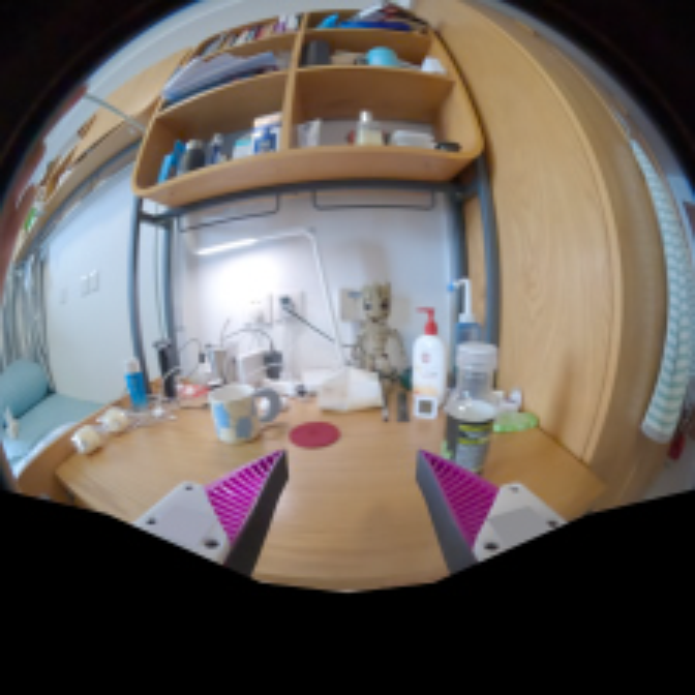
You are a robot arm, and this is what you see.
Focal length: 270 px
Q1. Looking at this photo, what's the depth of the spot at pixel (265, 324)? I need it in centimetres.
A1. about 71 centimetres

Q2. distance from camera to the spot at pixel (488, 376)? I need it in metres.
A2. about 0.31 metres

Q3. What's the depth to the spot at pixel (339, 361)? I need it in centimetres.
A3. about 74 centimetres

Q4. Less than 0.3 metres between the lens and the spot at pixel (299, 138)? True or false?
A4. false

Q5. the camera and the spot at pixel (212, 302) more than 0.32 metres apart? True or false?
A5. true

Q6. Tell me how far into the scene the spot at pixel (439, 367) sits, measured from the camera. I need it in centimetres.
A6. about 54 centimetres

